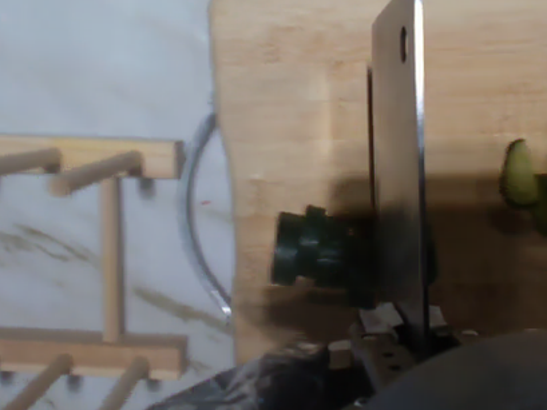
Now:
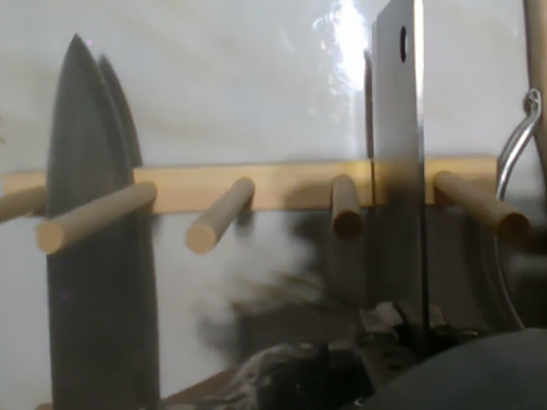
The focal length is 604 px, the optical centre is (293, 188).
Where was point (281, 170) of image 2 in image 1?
[9, 143]
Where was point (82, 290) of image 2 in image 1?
out of view
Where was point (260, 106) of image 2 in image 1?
[5, 90]
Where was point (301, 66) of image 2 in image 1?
[38, 60]
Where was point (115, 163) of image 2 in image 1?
out of view
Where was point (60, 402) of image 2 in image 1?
out of view
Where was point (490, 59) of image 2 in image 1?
[187, 64]
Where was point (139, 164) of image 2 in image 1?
out of view
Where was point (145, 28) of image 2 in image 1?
out of view
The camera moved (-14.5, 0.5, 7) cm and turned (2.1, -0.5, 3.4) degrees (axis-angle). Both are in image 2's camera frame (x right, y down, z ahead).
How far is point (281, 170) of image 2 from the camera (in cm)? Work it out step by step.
Same point in image 1: (9, 143)
Lens distortion: small
Without the rotation = (9, 143) rotated by (-2.1, 0.5, -3.4) degrees = (14, 182)
Disparity in x = 14 - 281 = -267 px
Pixels from centre = 14 - 293 = -279 px
Depth = (focal length * move right - pixels from centre * move ahead) / disparity = (604 * (-14.5) - (-279) * 7) / (-267) = (-8758 - (-1953)) / (-267) = -6805 / (-267) = 25.5 cm
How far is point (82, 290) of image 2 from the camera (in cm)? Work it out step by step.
Same point in image 1: out of view, so can't triangulate
Depth by eye ~ 24.1 cm
